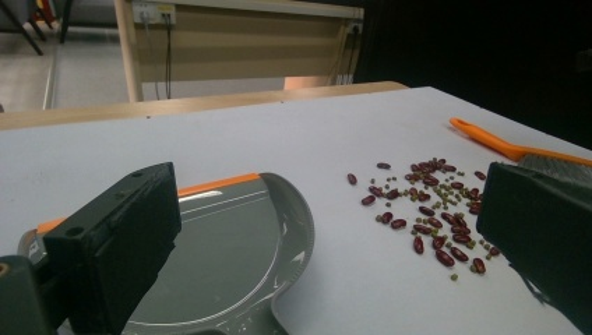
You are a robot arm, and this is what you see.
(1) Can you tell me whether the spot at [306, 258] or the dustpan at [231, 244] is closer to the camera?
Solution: The spot at [306, 258] is nearer the lens.
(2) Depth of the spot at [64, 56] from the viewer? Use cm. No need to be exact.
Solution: The depth is 271 cm.
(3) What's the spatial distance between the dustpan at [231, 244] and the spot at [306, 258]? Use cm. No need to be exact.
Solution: About 7 cm.
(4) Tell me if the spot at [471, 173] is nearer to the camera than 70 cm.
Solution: yes
